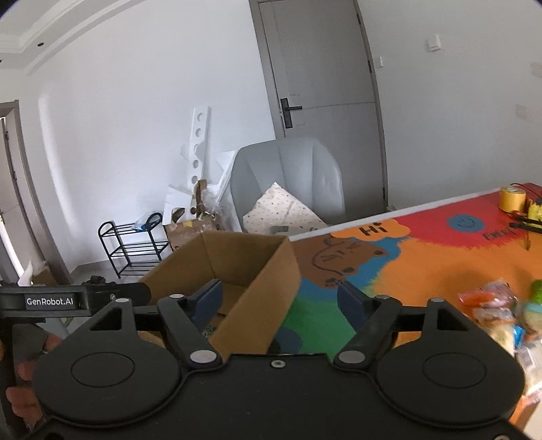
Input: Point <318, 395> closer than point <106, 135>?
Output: yes
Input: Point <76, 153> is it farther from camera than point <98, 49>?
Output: yes
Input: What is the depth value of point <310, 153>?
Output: Around 1.07m.
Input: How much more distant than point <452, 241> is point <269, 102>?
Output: Around 1.31m, I think.
